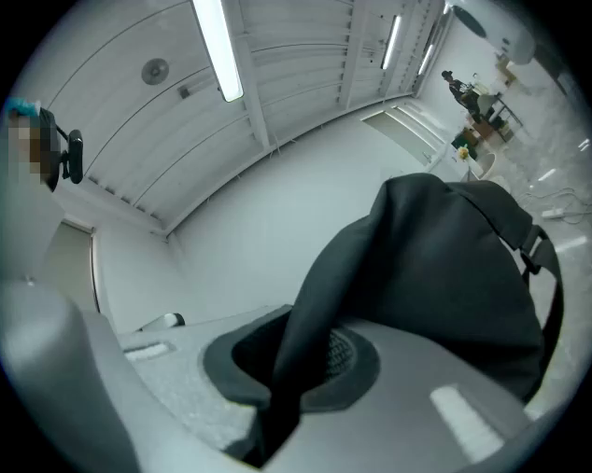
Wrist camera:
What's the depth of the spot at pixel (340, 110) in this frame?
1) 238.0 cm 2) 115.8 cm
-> 1
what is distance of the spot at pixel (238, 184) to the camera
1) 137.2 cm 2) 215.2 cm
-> 2
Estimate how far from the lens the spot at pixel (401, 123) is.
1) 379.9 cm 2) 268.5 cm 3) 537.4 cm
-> 2
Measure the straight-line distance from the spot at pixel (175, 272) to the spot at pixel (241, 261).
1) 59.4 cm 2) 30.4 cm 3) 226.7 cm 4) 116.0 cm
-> 4
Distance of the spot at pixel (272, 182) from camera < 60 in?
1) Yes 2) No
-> 2
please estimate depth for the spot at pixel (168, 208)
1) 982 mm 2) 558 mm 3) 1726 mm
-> 3
